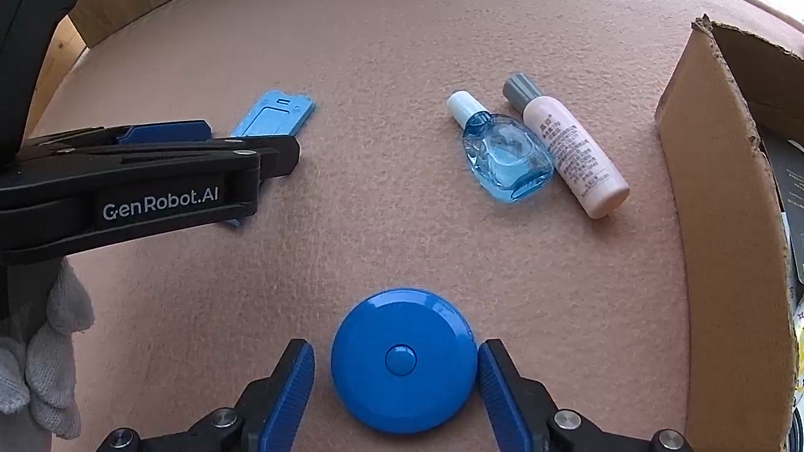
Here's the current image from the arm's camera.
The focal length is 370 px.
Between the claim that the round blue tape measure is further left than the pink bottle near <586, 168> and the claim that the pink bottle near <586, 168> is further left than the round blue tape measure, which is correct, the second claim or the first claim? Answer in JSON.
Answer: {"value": "the first claim"}
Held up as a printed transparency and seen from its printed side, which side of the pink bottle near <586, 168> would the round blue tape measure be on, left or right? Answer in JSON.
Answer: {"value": "left"}
